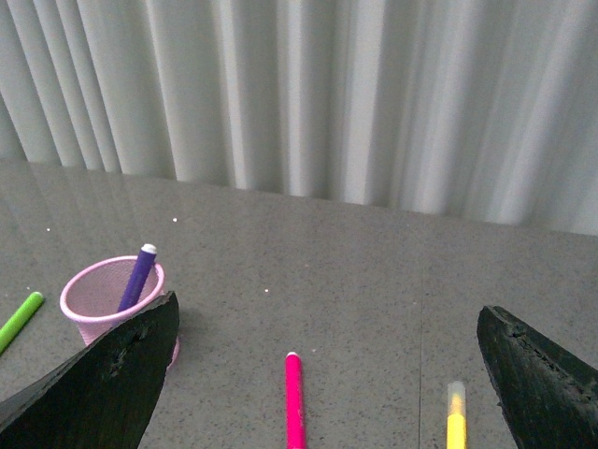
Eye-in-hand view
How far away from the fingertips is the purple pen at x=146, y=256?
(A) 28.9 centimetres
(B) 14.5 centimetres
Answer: (A) 28.9 centimetres
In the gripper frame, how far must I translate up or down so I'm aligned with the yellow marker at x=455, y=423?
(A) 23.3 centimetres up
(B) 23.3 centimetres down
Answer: (B) 23.3 centimetres down
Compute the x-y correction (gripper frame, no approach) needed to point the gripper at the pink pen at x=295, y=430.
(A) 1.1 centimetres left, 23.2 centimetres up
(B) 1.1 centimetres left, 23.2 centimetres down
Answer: (B) 1.1 centimetres left, 23.2 centimetres down
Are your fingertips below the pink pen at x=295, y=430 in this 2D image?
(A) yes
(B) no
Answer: (B) no
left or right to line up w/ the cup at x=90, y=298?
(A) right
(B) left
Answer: (B) left
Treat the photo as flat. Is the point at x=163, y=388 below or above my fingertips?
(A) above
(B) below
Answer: (B) below
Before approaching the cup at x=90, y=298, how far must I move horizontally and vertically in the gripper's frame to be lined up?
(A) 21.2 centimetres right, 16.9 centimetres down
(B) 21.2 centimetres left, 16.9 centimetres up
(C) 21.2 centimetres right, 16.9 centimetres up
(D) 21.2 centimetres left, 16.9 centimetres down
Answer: (D) 21.2 centimetres left, 16.9 centimetres down
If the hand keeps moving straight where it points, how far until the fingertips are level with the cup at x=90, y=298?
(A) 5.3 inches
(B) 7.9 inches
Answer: (B) 7.9 inches
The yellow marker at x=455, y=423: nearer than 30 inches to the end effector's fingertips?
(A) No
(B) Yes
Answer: (B) Yes
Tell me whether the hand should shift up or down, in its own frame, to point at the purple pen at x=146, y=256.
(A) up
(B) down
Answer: (B) down
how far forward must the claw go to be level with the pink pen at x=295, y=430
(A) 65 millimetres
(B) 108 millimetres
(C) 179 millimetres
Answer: (B) 108 millimetres
